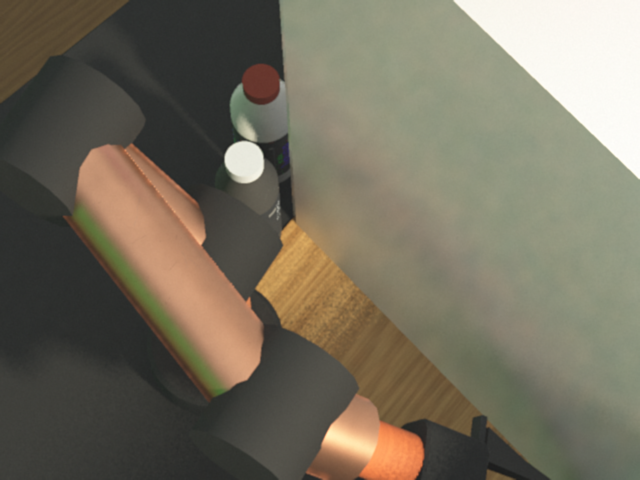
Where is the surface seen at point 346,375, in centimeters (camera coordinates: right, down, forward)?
(1.9, 9.5, 170.9)

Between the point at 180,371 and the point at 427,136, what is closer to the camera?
the point at 427,136

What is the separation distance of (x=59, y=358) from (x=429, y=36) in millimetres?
634

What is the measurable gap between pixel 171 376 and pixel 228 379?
0.276m

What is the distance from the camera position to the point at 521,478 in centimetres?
185.7

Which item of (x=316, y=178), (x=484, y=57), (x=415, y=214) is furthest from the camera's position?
(x=316, y=178)

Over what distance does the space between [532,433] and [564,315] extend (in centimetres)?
27.9

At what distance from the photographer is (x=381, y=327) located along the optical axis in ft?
6.629

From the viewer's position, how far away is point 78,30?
10.375 ft

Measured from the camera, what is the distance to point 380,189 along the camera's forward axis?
5.884 ft

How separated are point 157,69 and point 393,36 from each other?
598mm

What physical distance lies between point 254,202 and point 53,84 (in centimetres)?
26.1

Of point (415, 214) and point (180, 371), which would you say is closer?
point (415, 214)

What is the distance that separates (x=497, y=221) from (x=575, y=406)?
206mm

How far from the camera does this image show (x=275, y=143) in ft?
6.545

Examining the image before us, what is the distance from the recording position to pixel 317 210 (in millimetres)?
1973

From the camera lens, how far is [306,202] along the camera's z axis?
1.983 meters

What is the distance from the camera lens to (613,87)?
139.9cm

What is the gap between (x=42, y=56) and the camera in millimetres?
3149

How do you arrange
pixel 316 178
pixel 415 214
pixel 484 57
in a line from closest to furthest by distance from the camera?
pixel 484 57
pixel 415 214
pixel 316 178

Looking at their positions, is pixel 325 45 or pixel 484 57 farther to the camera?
pixel 325 45

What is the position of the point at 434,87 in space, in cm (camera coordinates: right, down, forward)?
(7.3, -9.7, 154.9)

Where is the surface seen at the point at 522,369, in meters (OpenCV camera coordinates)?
(0.150, 0.096, 1.815)
